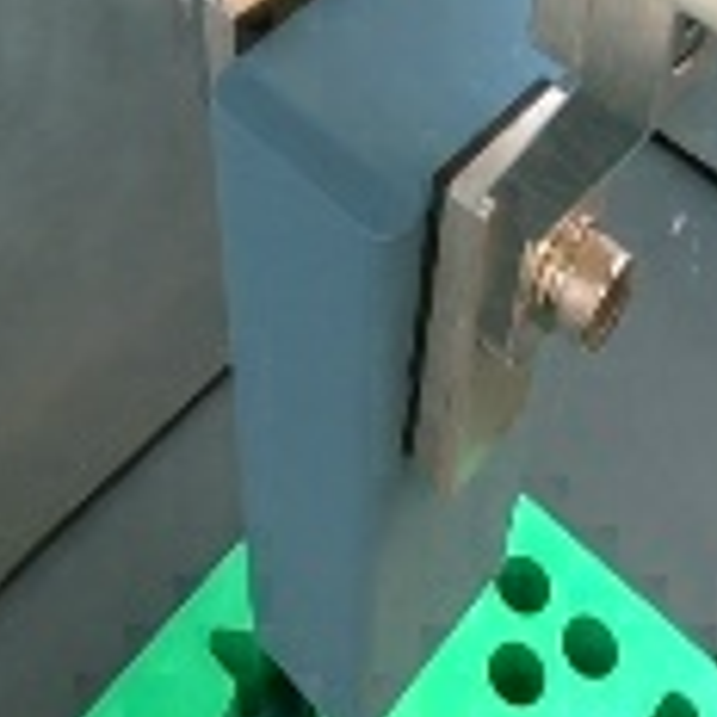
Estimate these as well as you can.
the spot at [256, 312] z distance from camera	14.2 centimeters.
the spot at [163, 151] camera distance	46.2 centimeters.
the spot at [262, 293] camera distance	13.8 centimeters.
sensor-to-spot at [670, 188] distance	60.9 centimeters.
